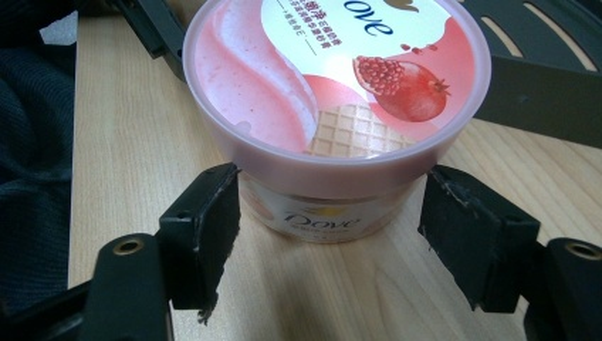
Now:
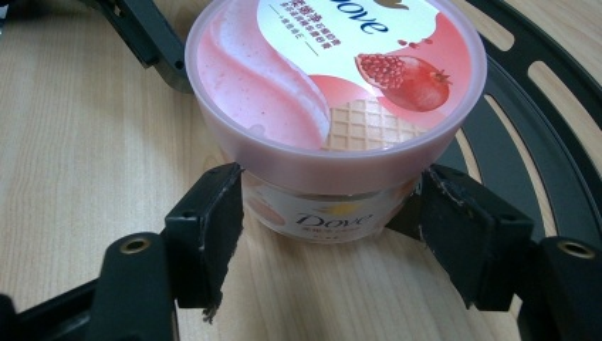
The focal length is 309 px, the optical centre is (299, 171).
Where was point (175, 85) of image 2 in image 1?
moved
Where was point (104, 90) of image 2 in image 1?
hidden
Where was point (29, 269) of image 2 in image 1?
[146, 175]
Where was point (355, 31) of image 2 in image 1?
moved
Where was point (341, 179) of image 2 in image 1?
moved
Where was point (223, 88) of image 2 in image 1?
moved
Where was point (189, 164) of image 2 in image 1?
hidden
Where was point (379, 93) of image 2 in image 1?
moved
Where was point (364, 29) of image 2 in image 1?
moved
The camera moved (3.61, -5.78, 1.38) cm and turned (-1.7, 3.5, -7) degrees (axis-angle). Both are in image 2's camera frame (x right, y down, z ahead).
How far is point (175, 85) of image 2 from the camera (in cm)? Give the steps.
In image 1: it moved, so can't triangulate
Estimated depth ≈ 12.1 cm
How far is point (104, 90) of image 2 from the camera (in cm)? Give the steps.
In image 1: hidden, so can't triangulate
Estimated depth ≈ 19.9 cm
